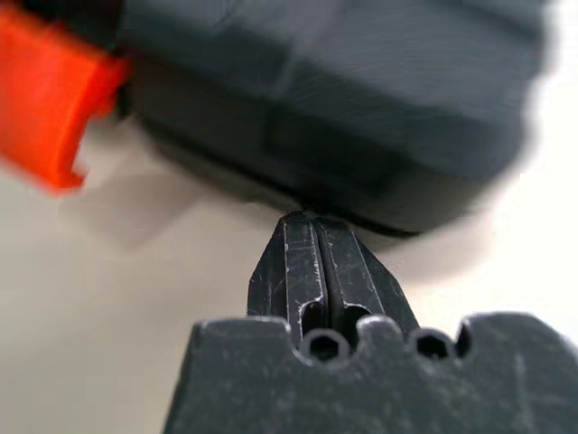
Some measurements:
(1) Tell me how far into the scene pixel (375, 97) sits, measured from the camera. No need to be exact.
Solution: 3 inches
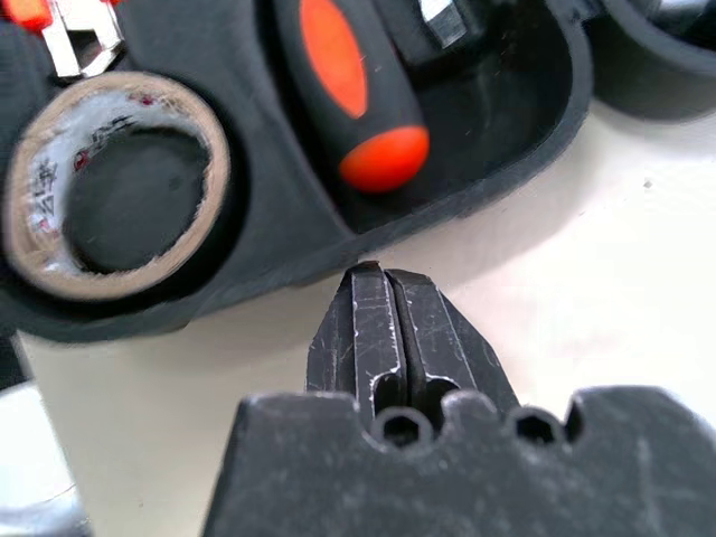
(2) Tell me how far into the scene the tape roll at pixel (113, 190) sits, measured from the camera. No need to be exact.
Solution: 5 inches
